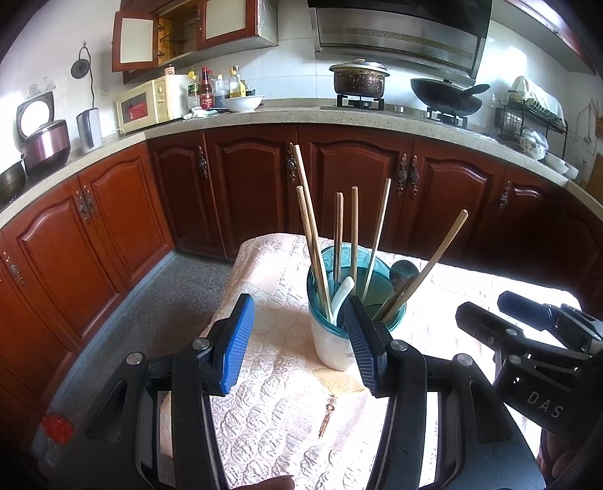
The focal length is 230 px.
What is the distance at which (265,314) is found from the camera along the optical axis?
0.37 m

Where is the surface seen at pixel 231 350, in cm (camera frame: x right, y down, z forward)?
(-2.6, 4.1, 8.2)

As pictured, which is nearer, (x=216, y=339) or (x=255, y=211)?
(x=216, y=339)

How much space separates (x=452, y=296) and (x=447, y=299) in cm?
1.1

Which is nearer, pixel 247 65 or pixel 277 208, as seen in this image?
pixel 277 208

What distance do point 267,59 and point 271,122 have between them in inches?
29.12

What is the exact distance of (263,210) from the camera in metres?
0.98

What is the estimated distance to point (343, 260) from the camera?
0.30 m

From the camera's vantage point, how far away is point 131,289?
1007mm

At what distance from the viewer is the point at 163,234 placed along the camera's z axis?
1.21 metres

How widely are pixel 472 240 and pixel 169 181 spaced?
1441 millimetres

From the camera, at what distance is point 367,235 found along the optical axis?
917 mm

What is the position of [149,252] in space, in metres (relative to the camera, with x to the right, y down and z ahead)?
(-0.844, 0.034, 1.117)

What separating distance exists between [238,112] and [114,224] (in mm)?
770

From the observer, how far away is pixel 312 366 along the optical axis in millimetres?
302

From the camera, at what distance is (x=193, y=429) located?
0.04 meters

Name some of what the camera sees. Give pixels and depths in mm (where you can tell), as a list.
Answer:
- pot (360,79): 708 mm
- white bowl (243,103): 815 mm
- microwave (151,104): 952 mm
- dark metal spoon (402,272): 249 mm
- stone counter (302,115): 694 mm
- white spoon (344,292)
